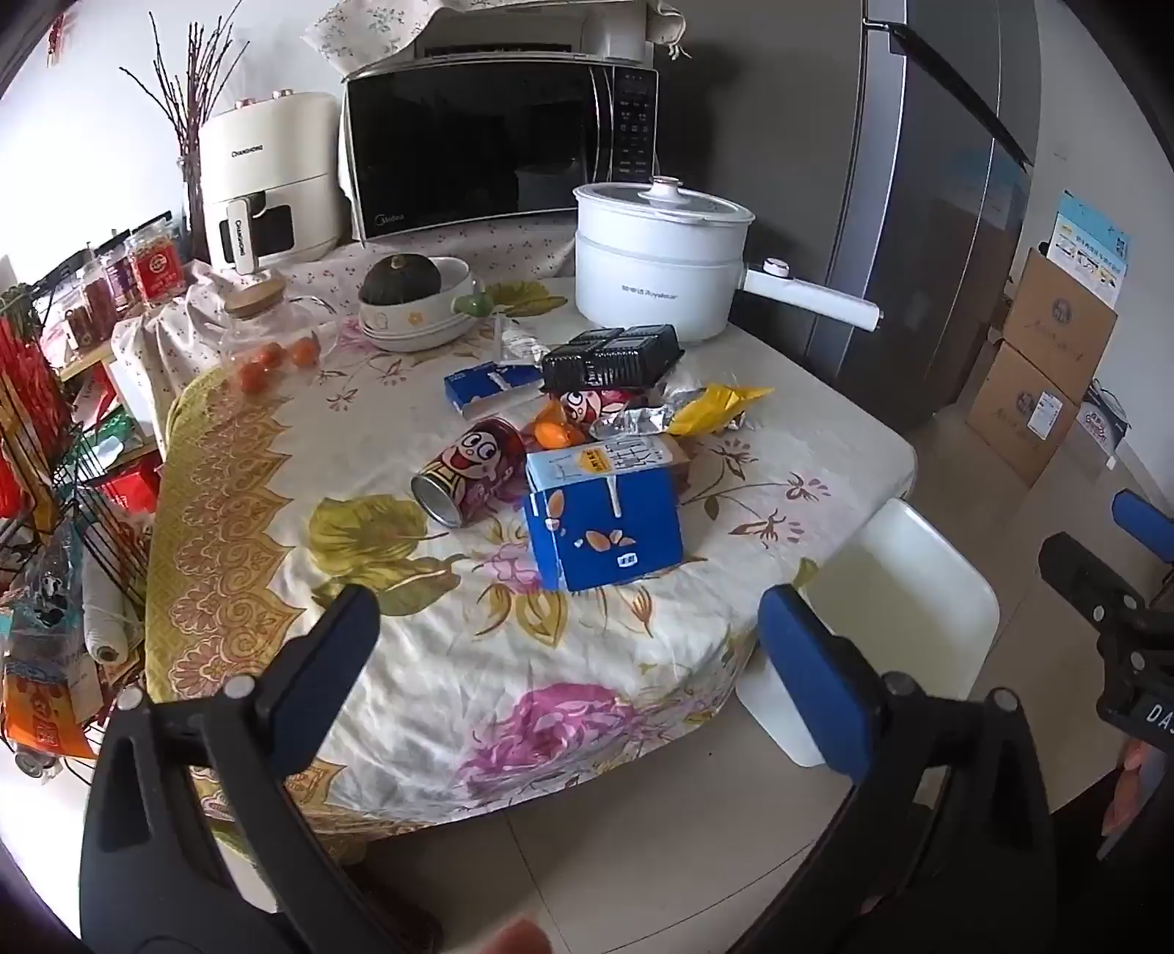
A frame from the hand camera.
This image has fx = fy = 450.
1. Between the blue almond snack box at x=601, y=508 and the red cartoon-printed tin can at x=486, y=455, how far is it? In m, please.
0.098
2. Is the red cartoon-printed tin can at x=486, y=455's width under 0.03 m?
no
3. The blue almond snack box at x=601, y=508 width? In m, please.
0.103
